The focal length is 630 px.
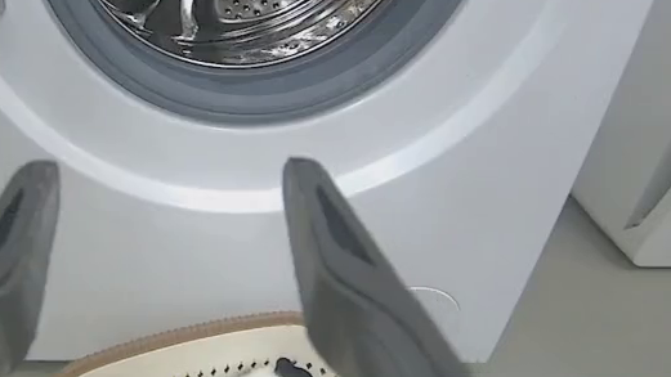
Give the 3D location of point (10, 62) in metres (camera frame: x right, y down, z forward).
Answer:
(-0.249, -0.097, 0.444)

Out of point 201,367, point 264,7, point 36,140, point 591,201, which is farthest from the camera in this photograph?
point 591,201

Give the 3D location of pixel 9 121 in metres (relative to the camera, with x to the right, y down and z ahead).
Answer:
(-0.253, -0.051, 0.453)

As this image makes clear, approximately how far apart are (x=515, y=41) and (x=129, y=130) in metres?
0.32

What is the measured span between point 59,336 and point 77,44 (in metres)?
0.31

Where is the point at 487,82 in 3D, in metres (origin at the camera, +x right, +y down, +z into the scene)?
(0.121, -0.088, 0.557)

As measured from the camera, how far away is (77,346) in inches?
24.07

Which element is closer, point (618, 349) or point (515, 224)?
point (515, 224)

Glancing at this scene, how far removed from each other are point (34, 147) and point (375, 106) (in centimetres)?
28.4

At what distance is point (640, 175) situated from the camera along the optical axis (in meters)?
0.97

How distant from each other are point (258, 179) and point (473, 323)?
0.964 feet

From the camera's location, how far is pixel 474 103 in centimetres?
56.1

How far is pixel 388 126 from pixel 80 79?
0.857ft

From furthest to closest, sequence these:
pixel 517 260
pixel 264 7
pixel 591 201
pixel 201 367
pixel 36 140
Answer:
pixel 591 201 → pixel 264 7 → pixel 517 260 → pixel 201 367 → pixel 36 140

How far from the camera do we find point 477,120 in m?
0.56

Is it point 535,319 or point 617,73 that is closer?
point 617,73

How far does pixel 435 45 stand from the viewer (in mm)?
529

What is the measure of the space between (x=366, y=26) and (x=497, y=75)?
113 mm

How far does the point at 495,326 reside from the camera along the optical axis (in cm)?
72.2

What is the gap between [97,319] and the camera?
0.60 m

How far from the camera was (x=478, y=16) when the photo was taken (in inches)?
20.54

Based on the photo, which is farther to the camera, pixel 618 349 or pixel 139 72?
pixel 618 349

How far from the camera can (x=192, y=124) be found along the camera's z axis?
1.692ft
